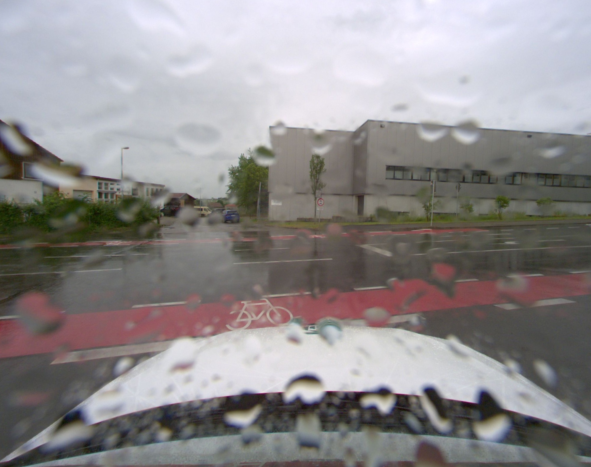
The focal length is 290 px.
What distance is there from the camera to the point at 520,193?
99.1 ft

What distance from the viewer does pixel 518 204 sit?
30494 mm

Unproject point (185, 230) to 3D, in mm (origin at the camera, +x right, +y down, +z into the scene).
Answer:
(-8265, -311, 22209)

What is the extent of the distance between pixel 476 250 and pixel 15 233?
76.3 feet

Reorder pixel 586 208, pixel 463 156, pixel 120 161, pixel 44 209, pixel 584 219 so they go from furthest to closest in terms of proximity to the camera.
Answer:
pixel 586 208 → pixel 463 156 → pixel 584 219 → pixel 120 161 → pixel 44 209

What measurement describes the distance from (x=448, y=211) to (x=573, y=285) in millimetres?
26655

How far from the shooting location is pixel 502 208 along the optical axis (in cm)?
2503

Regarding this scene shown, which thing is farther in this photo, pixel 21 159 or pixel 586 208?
pixel 586 208

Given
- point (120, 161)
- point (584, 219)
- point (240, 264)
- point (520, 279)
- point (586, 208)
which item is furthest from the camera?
point (586, 208)

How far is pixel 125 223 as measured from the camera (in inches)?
895

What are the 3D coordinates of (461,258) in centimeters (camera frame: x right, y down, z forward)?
(532, 78, 895)

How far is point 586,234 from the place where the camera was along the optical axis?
49.4 ft

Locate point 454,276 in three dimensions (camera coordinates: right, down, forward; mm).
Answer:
(3777, 1004, 6665)

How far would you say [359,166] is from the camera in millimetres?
30955

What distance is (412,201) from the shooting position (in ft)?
97.2

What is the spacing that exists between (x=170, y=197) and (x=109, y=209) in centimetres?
3724

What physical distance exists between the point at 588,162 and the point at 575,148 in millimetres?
2366

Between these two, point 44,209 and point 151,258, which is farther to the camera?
point 151,258

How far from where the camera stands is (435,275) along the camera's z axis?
6.79 metres

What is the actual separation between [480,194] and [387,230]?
18.1m

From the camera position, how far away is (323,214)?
34155mm

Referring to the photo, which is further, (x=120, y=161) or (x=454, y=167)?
(x=454, y=167)

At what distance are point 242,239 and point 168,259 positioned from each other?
6.07 metres
